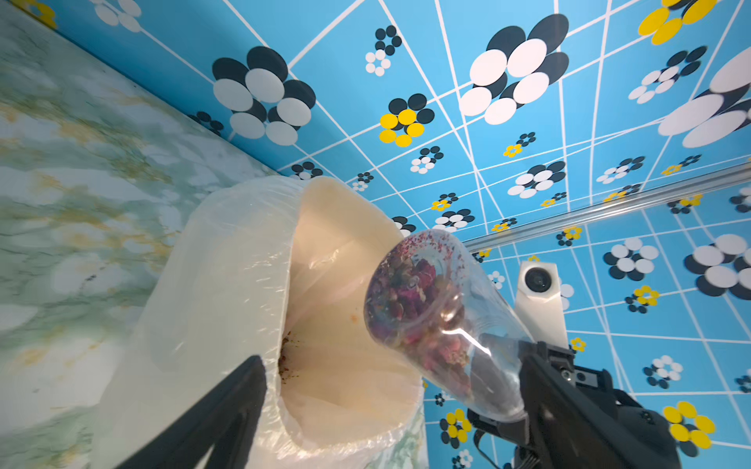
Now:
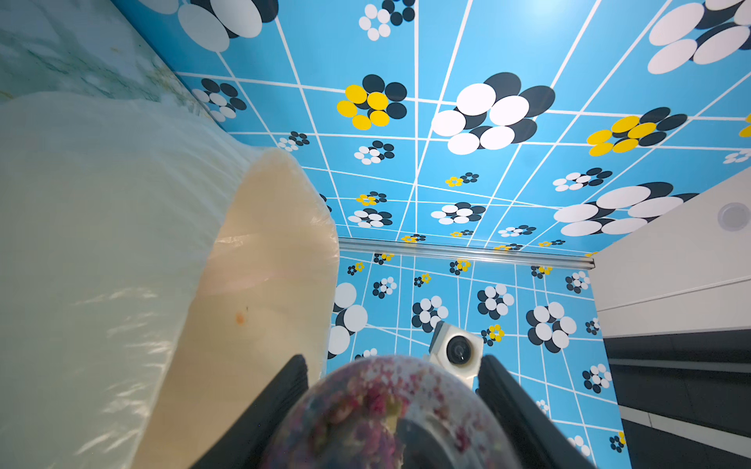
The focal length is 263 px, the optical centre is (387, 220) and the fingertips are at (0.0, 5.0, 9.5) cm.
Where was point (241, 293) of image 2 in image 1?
[349, 299]
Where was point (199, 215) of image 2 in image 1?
[281, 221]
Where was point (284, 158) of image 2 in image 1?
[330, 181]
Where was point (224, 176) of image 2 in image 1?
[290, 199]
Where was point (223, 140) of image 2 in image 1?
[289, 181]
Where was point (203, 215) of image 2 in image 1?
[281, 218]
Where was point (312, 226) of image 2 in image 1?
[378, 228]
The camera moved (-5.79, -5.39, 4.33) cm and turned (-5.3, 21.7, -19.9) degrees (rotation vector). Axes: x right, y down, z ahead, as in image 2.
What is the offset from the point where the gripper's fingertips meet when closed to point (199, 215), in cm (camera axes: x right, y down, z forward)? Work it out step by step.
In image 1: (281, 221)
Lens distortion: small
With the camera's turn undone = (281, 221) rotated by (5.3, -21.7, 19.9) degrees = (150, 126)
Parallax in y = 126 - 215 = -89 px
Pixels from centre = 126 - 220 = -94 px
Depth = (focal length * move down - pixels from centre * move ahead) / parallax = (263 * (-5.39) - (-94) * 4.33) / (-89) = (-1417.57 - (-407.02)) / (-89) = -1010.55 / (-89) = 11.4 cm
Right of the camera = (x - centre x) * depth / focal length = (199 - 387) * 11.4 / 263 = -8.1 cm
Down from the camera = (y - centre y) * depth / focal length = (215 - 220) * 11.4 / 263 = -0.2 cm
From the fingertips = (right, down, depth) - fingertips = (-8.1, -0.2, 11.4) - (0.0, 5.0, 9.5) = (-8.1, -5.2, 1.9) cm
Would closing now pinch that exact spot? no
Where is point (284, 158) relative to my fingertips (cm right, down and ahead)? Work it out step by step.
In image 1: (330, 181)
Lens distortion: small
With the camera's turn undone = (330, 181) rotated by (5.3, -21.7, 19.9) degrees = (236, 107)
Parallax in y = 107 - 158 = -51 px
Pixels from centre = 107 - 220 = -113 px
Depth = (focal length * move down - pixels from centre * move ahead) / parallax = (263 * (-5.39) - (-113) * 4.33) / (-51) = (-1417.57 - (-489.29)) / (-51) = -928.28 / (-51) = 18.2 cm
Right of the camera: about -7.2 cm
Down from the camera: about -4.1 cm
From the fingertips = (right, down, depth) - fingertips = (-7.2, -4.1, 18.2) - (0.0, 5.0, 9.5) = (-7.2, -9.1, 8.7) cm
Would closing now pinch that exact spot? no
